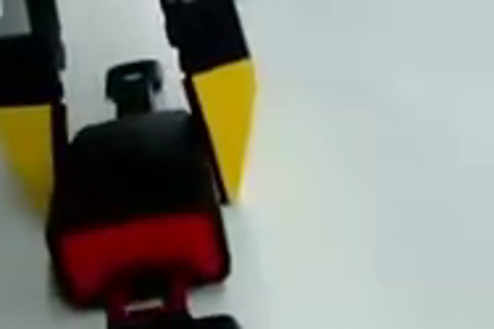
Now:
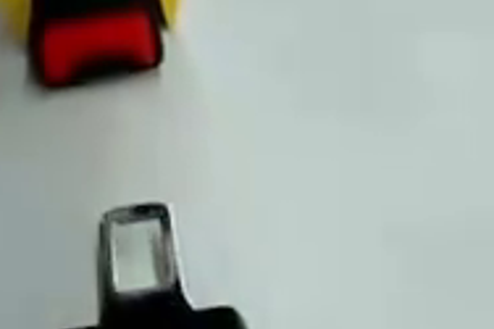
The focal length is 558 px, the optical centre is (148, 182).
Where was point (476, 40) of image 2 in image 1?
out of view
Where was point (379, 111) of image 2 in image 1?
out of view
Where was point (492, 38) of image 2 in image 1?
out of view
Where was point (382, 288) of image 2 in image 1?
out of view
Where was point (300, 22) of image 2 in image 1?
[393, 192]
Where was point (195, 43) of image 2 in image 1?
[264, 229]
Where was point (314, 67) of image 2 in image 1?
[416, 262]
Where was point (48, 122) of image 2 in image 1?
out of view
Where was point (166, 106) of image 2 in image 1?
hidden
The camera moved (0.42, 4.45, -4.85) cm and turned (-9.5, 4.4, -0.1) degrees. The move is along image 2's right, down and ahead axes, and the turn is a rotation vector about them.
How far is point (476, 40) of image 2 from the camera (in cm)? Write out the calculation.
Same point in image 1: out of view, so can't triangulate
Estimated depth ~ 21.9 cm
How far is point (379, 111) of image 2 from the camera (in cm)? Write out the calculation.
Same point in image 1: out of view, so can't triangulate
Estimated depth ~ 19.4 cm
